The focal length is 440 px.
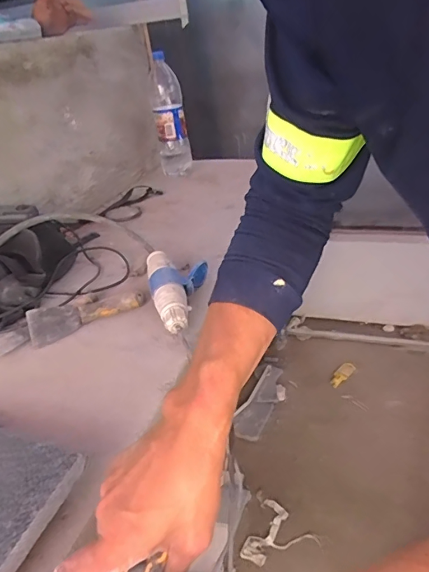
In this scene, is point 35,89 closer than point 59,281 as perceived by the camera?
No

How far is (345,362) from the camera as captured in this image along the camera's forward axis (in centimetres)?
162.9

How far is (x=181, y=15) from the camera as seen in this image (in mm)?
1368

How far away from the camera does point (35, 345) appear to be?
2.163ft

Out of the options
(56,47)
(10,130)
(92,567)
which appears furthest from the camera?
(56,47)

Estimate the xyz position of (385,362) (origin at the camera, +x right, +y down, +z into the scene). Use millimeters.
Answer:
(624, 279, 1613)

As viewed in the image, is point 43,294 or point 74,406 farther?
point 43,294

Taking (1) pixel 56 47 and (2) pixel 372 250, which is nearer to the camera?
(1) pixel 56 47

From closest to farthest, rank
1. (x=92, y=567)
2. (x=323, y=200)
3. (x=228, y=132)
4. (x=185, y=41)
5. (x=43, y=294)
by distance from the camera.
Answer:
(x=92, y=567) < (x=323, y=200) < (x=43, y=294) < (x=185, y=41) < (x=228, y=132)

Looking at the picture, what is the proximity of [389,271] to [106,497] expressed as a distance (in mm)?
1536

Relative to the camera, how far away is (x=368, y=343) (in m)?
1.696

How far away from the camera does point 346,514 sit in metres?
1.135

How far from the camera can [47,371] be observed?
2.015ft

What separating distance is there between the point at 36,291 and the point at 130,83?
0.795 metres

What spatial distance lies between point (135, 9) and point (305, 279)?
1191 mm

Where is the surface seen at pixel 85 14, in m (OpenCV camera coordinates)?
(-0.341, -0.716, 1.167)

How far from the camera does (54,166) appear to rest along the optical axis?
1.010 m

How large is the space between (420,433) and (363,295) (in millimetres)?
558

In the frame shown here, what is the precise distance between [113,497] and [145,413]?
0.627 feet

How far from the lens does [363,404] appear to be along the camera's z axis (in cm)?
147.6

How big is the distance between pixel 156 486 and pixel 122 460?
0.160ft

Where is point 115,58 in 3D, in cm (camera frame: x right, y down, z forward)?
(-27.0, -61.9, 120.1)

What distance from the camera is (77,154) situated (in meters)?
1.084
